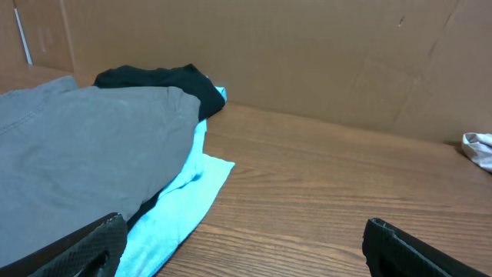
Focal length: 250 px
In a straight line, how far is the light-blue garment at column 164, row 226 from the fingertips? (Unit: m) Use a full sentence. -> From the fingertips, the distance to the light-blue garment at column 164, row 226 comes to 0.190 m.
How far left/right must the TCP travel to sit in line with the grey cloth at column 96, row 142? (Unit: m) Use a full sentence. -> The TCP must translate sideways to align with the grey cloth at column 96, row 142, by 0.197 m to the left.
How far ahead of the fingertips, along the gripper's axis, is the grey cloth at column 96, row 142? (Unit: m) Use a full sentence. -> Counting only the direction the gripper points, the grey cloth at column 96, row 142 is ahead of the jaw tips by 0.219 m.
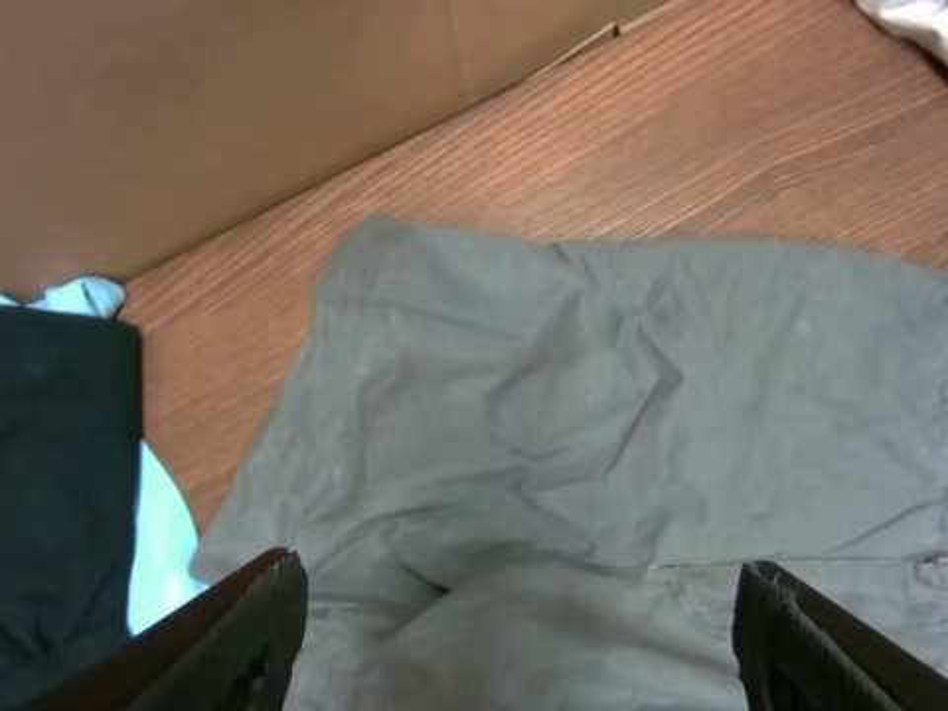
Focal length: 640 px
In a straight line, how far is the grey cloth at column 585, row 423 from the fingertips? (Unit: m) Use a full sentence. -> From the fingertips, the distance to the grey cloth comes to 0.343 m.
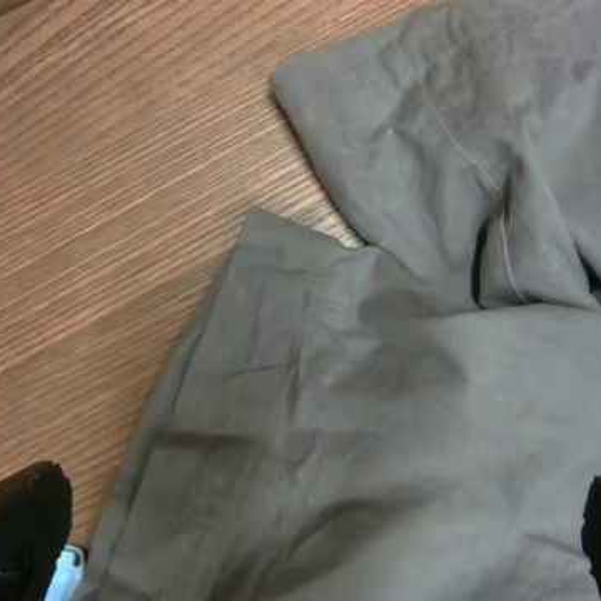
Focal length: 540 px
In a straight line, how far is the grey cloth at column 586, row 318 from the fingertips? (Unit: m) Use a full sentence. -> From the fingertips, the distance to the grey cloth comes to 0.233 m.
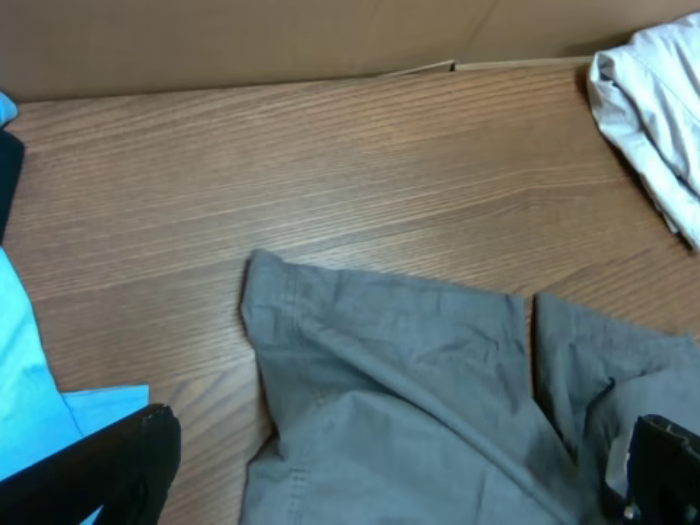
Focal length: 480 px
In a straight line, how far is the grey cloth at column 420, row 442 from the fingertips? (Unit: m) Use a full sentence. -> From the fingertips, the distance to the grey cloth at column 420, row 442 comes to 0.354 m.
